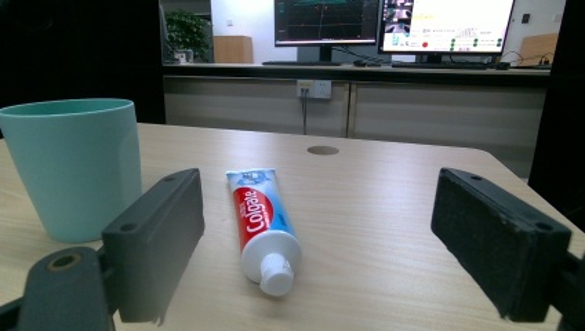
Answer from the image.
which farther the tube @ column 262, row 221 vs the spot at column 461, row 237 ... the tube @ column 262, row 221
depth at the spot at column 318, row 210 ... 0.284 m
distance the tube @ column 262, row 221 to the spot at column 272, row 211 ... 0.016 m
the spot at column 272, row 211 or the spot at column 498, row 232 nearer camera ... the spot at column 498, row 232
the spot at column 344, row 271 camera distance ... 0.203 m
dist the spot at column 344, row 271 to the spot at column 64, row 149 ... 0.206 m
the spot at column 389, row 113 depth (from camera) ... 1.459 m
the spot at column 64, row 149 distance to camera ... 0.200 m
